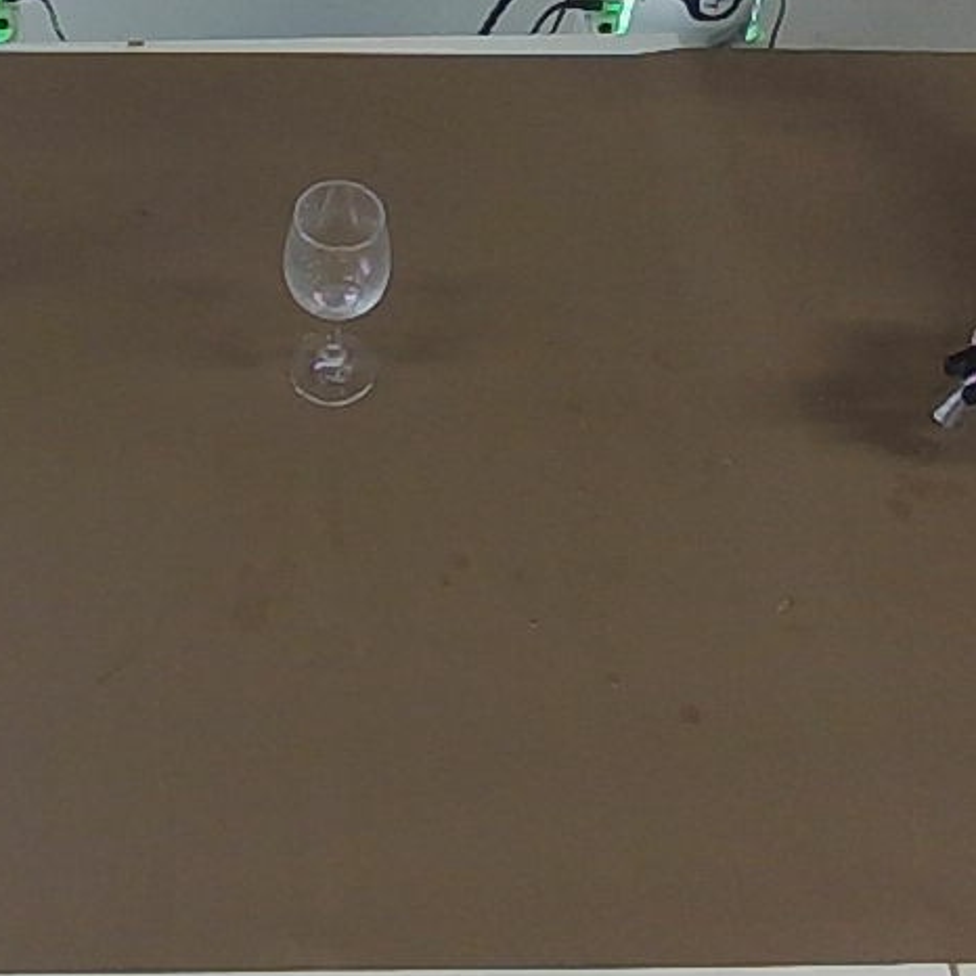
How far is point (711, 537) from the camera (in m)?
0.96
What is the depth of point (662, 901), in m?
0.81
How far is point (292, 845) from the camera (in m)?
0.82
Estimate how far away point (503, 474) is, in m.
0.99
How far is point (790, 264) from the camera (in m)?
1.10
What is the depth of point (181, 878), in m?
0.81
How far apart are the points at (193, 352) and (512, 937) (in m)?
0.48
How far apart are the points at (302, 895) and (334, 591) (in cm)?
20.3
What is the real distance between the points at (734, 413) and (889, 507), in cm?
13.0
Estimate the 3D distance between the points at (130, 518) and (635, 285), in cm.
46.7
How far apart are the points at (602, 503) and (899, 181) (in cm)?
45.0
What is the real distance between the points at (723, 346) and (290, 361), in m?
0.36
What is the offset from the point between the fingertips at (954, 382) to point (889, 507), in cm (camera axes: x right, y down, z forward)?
-2.1, 9.8, 5.6
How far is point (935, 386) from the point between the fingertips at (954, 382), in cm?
12.7
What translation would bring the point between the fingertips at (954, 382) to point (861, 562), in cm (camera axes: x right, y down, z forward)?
-5.2, 13.4, 3.1
